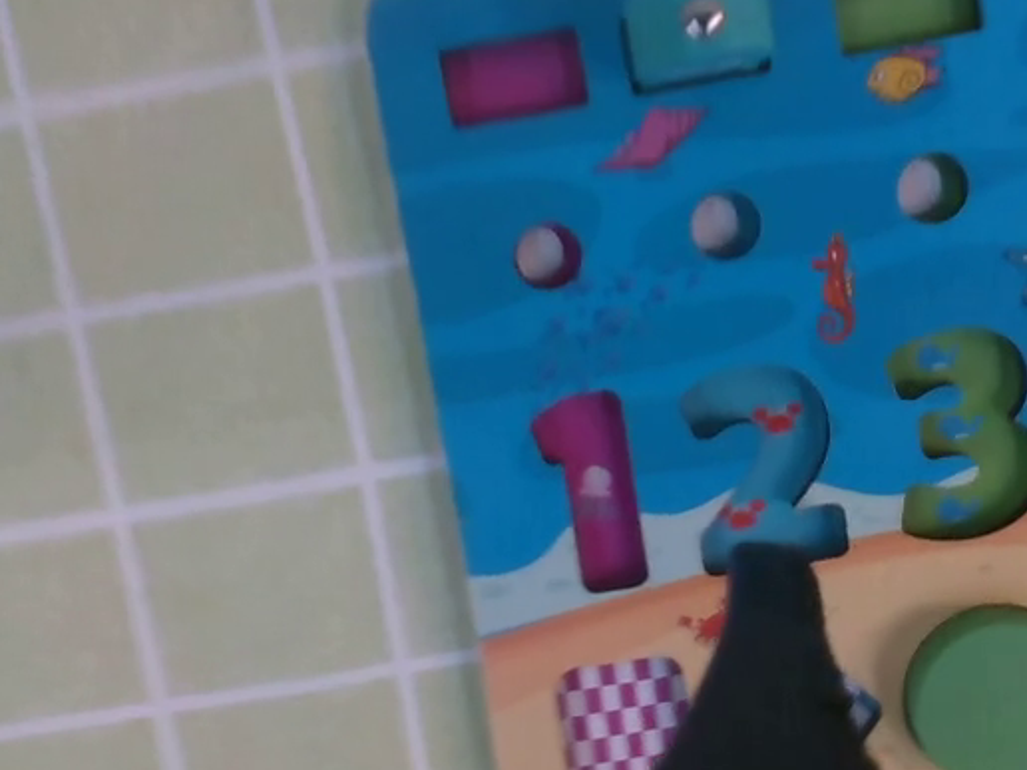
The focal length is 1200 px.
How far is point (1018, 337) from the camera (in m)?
0.214
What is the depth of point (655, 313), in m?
0.215
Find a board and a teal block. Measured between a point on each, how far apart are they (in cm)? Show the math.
Board: at (838, 229), depth ≈ 21.2 cm
Teal block: at (665, 58), depth ≈ 20.9 cm
Offset in the image plane ≈ 4.2 cm
Depth offset = 21.2 - 20.9 = 0.3 cm
Distance = √(offset in the image plane² + depth offset²) = √(4.2² + 0.3²) = 4.2 cm
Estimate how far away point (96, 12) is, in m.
0.219
